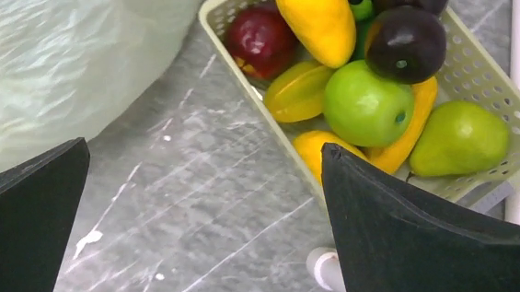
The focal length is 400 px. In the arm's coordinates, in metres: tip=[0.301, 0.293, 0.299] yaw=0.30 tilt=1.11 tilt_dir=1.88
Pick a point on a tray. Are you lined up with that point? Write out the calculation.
Tray: at (486, 69)
Going straight down, the gripper lands at: (221, 182)
Offset right in the picture ≈ 0.254 m
Offset up in the picture ≈ 0.100 m
Picture right, in the arm's axes = (cos(yaw), sin(yaw)) = (cos(0.30), sin(0.30)) = (0.955, 0.296)
Picture up, in the arm's axes = (-sin(yaw), cos(yaw)) = (-0.296, 0.955)
Move = offset right * picture right + offset up * picture up = 0.254 * (0.955, 0.296) + 0.100 * (-0.296, 0.955) = (0.213, 0.171) m
Target = tip + move = (0.301, 0.293) + (0.213, 0.171) = (0.514, 0.464) m
Length of the move = sqrt(0.213^2 + 0.171^2) = 0.273 m
Lined up (within 0.02 m)? 0.273 >= 0.02, so no
